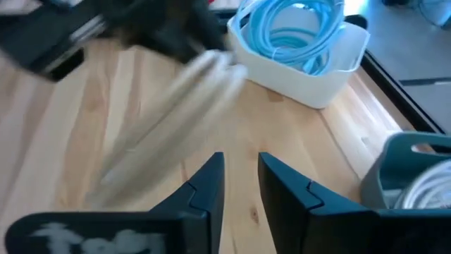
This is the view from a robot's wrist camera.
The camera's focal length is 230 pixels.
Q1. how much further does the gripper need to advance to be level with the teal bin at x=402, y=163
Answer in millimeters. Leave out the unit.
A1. 131

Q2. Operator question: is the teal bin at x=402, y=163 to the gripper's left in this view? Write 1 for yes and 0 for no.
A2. 0

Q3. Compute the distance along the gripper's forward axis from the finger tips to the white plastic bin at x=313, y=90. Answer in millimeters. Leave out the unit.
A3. 233

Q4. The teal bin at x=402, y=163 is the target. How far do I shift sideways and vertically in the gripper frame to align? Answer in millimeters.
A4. right 190 / down 74

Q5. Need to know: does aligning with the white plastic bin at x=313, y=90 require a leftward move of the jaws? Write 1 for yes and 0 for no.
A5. 0

